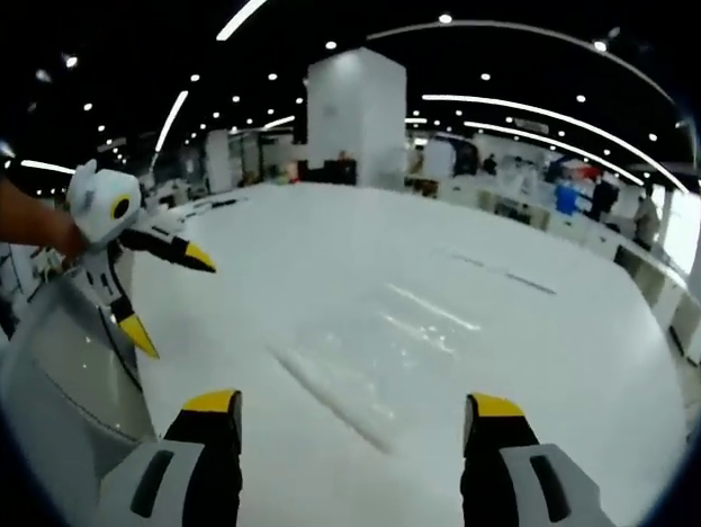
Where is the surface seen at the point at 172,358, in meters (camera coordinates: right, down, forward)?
(-0.221, 0.113, 0.217)

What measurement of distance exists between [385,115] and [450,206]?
210.3 cm

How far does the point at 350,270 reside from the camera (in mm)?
420

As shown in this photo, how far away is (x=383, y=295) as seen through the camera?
0.350 metres

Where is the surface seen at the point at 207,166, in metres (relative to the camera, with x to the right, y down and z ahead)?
(-2.877, -2.025, 3.915)

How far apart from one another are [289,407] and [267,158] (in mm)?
5402

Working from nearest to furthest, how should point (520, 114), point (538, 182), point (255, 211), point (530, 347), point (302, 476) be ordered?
point (302, 476)
point (530, 347)
point (255, 211)
point (538, 182)
point (520, 114)

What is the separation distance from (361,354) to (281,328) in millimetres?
107

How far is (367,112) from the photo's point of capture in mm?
2249

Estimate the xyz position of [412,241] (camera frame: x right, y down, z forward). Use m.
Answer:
(0.147, -0.053, 0.555)

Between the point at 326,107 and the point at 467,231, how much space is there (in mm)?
2648

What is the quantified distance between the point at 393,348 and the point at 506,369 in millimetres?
140

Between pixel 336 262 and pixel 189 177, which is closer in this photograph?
pixel 336 262

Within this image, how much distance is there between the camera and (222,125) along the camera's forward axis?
152.08 inches

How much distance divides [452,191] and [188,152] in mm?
4799

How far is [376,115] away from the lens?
2334 mm

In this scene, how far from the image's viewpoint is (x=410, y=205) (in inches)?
36.08

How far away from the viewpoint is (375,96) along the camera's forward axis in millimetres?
2226

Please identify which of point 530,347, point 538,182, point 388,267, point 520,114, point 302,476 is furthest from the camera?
point 520,114

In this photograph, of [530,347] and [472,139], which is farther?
[472,139]

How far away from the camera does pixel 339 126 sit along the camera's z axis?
2460 millimetres

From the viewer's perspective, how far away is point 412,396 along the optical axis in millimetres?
194

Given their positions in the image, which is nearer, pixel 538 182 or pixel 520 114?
pixel 538 182
